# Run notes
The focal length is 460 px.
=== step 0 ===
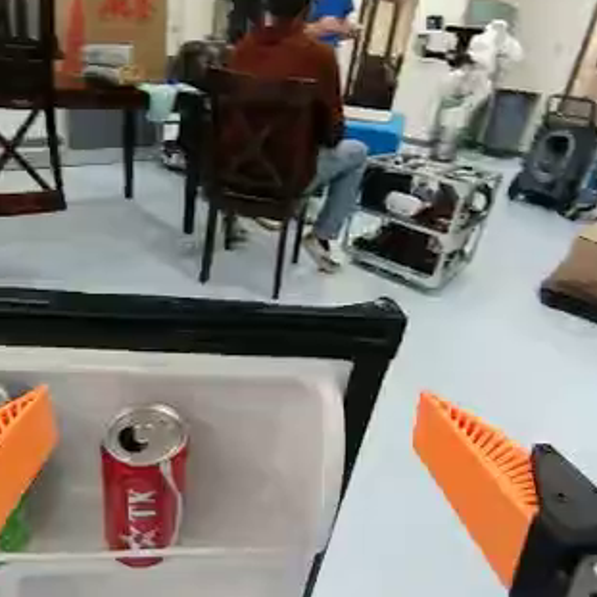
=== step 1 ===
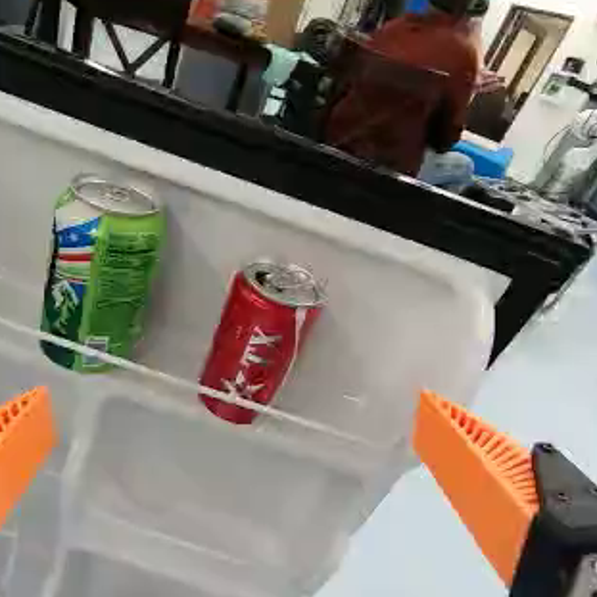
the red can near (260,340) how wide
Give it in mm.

roughly 49 mm

